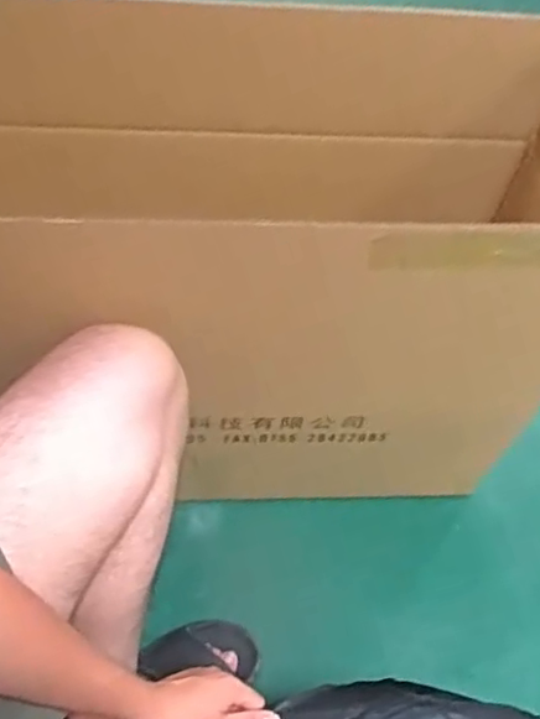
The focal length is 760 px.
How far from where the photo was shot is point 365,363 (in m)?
0.841

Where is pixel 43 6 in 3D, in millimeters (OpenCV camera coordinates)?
(-223, -338, 816)

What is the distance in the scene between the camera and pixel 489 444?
3.321 feet

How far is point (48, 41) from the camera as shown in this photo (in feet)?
2.784

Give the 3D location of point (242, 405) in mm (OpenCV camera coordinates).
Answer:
(-33, 58, 894)

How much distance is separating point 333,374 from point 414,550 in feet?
1.206

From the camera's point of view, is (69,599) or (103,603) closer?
(69,599)

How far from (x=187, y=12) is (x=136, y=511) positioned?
0.505m

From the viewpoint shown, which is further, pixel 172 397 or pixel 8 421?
pixel 172 397

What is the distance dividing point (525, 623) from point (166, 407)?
0.634 metres

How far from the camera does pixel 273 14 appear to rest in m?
0.835

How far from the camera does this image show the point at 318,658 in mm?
1026

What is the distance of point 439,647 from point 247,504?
0.340 m

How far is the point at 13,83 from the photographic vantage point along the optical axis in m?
0.886

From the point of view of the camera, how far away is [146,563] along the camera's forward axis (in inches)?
28.29

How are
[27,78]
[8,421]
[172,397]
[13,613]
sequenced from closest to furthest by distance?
[13,613]
[8,421]
[172,397]
[27,78]

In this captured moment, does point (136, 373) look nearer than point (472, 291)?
Yes

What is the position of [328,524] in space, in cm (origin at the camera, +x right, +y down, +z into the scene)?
(8.7, 24.6, 109.7)

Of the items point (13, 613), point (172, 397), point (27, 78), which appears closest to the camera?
point (13, 613)

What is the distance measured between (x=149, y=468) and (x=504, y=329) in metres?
0.394

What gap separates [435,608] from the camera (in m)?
1.036

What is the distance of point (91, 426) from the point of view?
640 mm

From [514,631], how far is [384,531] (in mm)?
225
